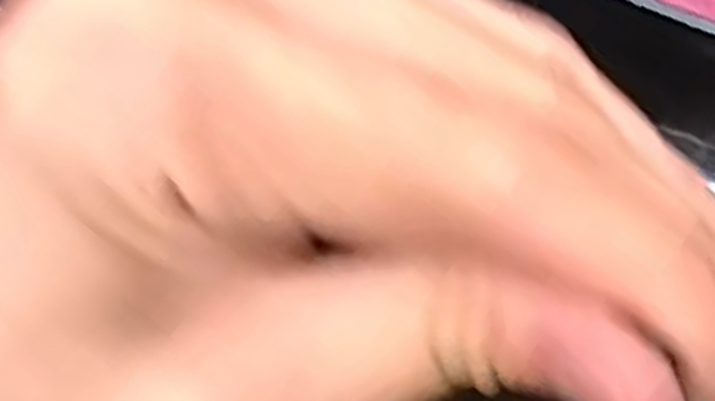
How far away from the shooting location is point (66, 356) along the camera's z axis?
0.426 feet

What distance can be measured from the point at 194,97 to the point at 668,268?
0.054 metres

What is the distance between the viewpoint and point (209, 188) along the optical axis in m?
0.114

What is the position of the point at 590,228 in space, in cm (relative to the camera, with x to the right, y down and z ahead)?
(2.5, 0.3, 11.8)

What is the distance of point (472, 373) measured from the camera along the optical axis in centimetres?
13.2

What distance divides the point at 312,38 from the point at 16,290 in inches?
1.71

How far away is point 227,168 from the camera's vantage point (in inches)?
4.45

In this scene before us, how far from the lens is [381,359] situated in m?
0.132

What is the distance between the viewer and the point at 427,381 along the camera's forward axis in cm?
13.4

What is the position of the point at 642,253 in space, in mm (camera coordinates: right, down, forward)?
(31, 6, 119)

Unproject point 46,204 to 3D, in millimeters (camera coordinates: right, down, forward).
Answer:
(-32, 0, 120)

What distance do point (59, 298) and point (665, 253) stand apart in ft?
0.219

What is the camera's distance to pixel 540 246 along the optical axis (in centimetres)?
11.7

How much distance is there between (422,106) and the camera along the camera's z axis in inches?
4.53

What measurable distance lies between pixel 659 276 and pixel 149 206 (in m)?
0.055

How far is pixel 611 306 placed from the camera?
0.120m
